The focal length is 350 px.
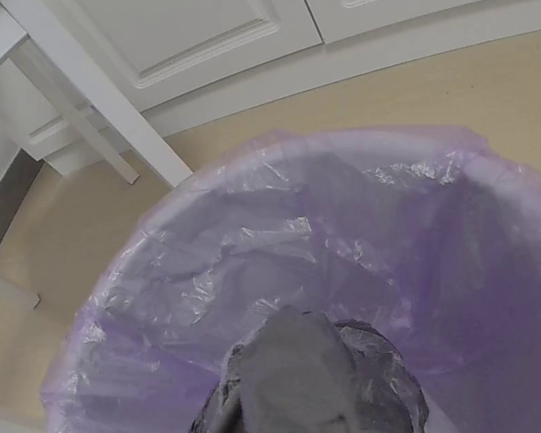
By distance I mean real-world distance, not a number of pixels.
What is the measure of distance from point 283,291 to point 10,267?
892 millimetres

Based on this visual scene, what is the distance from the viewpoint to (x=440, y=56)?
50.4 cm

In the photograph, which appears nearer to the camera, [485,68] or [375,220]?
[375,220]

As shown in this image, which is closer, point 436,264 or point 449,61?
point 436,264

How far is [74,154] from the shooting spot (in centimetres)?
82.2

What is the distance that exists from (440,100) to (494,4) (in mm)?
179

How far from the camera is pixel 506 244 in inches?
4.35

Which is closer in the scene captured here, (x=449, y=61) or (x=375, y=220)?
(x=375, y=220)

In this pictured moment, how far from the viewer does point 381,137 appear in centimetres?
14.4

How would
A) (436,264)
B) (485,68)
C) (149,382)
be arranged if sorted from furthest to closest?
(485,68) > (149,382) > (436,264)

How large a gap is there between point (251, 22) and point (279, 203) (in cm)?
43.6

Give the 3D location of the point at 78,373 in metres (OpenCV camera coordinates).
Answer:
(-0.093, 0.077, 0.153)

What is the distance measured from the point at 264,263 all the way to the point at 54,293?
61.7 cm

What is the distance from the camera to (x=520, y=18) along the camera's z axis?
0.42m

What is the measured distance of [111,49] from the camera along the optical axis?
1.821 feet

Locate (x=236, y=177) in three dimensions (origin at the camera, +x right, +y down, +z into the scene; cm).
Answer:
(-1.7, -1.9, 17.3)

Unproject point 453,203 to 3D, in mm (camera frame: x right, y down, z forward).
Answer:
(70, -4, 126)

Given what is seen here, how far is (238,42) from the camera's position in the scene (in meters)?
0.53

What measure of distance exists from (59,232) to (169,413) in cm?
72.2

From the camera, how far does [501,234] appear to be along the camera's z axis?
111mm

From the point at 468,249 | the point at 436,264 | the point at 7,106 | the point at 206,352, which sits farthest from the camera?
the point at 7,106

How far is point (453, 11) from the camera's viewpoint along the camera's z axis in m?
0.44

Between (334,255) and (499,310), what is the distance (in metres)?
0.09
